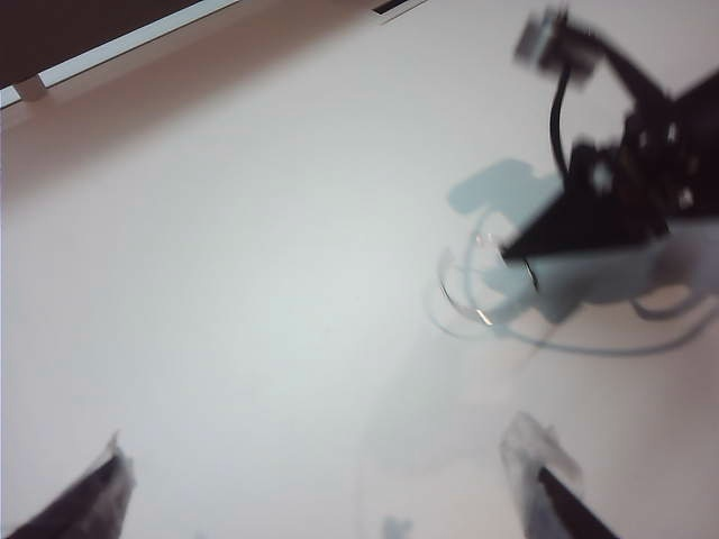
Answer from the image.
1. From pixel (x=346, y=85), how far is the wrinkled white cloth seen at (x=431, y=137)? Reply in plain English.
The camera can't see the wrinkled white cloth from here.
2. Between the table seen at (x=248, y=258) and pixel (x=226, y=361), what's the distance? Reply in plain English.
Around 7.8 cm.
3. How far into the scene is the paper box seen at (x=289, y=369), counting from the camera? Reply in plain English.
I can't spot any paper box.
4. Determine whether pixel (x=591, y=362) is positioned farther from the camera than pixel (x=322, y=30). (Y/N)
N.
